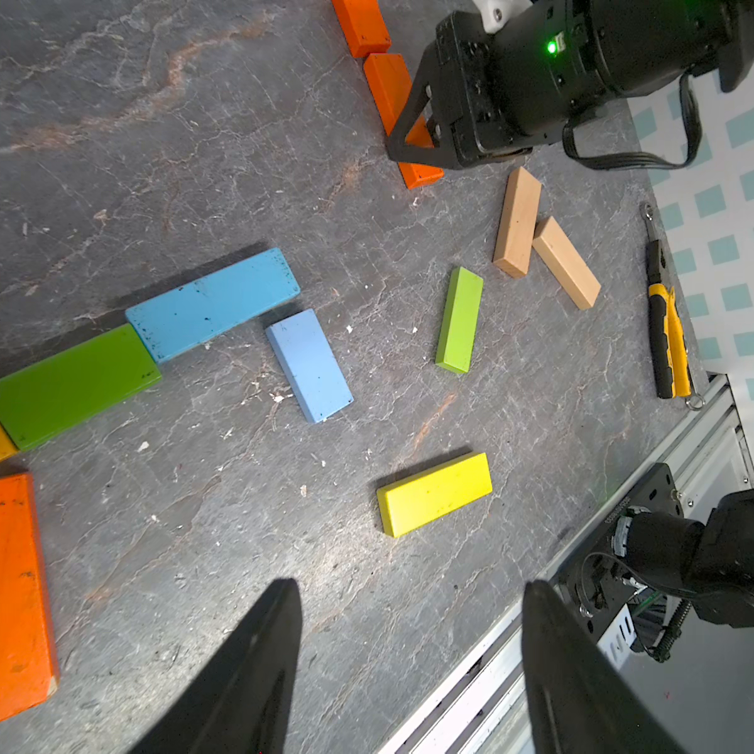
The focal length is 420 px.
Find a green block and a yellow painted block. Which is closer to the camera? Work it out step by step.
Green block: at (65, 388), depth ≈ 18.8 cm
Yellow painted block: at (425, 496), depth ≈ 28.3 cm
Comparison: 18.8 < 28.3
Closer: green block
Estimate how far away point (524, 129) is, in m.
0.247
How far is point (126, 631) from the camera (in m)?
0.201
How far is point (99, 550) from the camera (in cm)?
19.9
